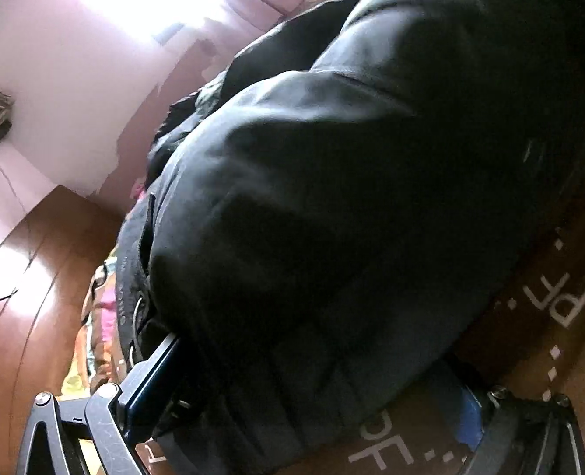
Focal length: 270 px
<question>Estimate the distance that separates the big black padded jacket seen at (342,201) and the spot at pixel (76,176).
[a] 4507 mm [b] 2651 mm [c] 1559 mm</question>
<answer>[c]</answer>
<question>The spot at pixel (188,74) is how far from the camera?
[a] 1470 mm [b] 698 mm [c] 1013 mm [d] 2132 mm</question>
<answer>[c]</answer>
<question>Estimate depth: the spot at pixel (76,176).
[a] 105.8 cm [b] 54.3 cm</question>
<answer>[a]</answer>
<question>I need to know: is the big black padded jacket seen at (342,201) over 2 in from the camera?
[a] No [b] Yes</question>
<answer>[b]</answer>
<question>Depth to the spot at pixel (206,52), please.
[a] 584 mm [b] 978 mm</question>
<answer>[b]</answer>
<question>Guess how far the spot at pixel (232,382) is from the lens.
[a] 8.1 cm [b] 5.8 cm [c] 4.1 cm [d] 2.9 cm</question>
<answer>[a]</answer>
